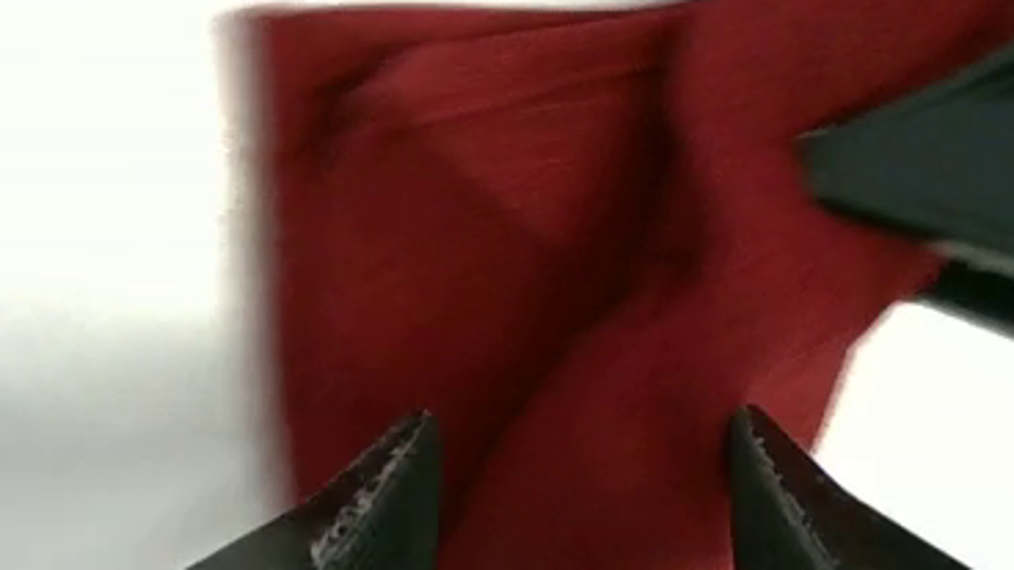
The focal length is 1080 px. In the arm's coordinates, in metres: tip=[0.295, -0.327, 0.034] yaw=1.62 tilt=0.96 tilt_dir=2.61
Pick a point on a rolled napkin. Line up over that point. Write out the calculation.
Rolled napkin: pixel (640, 287)
Where the gripper would land: (480, 394)
Offset right in the image ≈ 0.025 m
Offset up in the image ≈ 0.016 m
Image right, in the arm's axes = (cos(yaw), sin(yaw)) = (cos(1.62), sin(1.62)) = (-0.049, 0.999)
Image up, in the arm's axes = (-sin(yaw), cos(yaw)) = (-0.999, -0.049)
Move = offset right × image right + offset up × image up = 0.025 × (-0.049, 0.999) + 0.016 × (-0.999, -0.049) = (-0.017, 0.024) m
Target = tip + move = (0.295, -0.327) + (-0.017, 0.024) = (0.278, -0.303) m
Distance to move = √((-0.017)² + 0.024²) = 0.029 m
Already lined up (within 0.02 m)? 0.029 ≥ 0.02, so no
